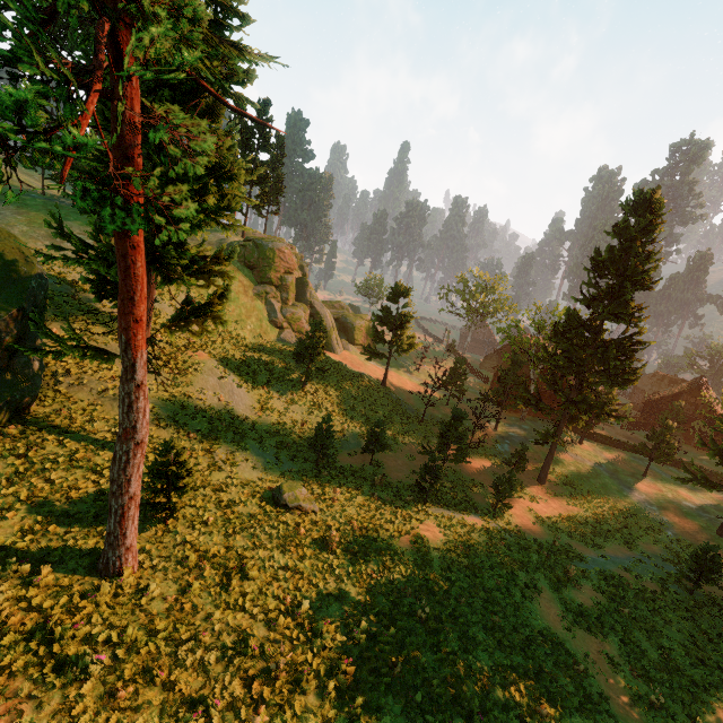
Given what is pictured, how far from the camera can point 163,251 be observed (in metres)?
11.3

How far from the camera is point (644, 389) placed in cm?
6131

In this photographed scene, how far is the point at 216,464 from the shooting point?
18438mm

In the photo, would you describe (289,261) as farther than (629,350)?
Yes

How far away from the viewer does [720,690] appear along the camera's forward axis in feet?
51.5

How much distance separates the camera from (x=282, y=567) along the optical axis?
45.1 ft

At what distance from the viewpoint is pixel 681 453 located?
4488 cm

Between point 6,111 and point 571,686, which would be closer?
point 6,111

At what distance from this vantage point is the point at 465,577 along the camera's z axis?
17.5m

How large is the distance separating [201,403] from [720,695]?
28.8 meters

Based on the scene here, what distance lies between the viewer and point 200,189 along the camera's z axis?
12.8 meters

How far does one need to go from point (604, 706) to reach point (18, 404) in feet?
85.3

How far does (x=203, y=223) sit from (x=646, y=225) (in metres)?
29.0

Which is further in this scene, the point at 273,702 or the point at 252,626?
the point at 252,626

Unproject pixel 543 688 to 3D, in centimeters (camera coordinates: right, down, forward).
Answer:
(672, 1204, 1331)

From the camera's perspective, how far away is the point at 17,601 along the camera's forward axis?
360 inches

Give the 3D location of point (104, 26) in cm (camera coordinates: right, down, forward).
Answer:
(-389, -506, 546)

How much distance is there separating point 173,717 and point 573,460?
38.8m

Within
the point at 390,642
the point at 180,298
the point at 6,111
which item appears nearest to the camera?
the point at 6,111

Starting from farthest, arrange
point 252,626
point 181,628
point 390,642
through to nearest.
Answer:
point 390,642
point 252,626
point 181,628

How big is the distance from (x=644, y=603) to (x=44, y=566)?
27621mm

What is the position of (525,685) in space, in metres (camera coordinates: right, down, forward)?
(5.88, 11.58, 12.93)

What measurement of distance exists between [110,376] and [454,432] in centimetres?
2205
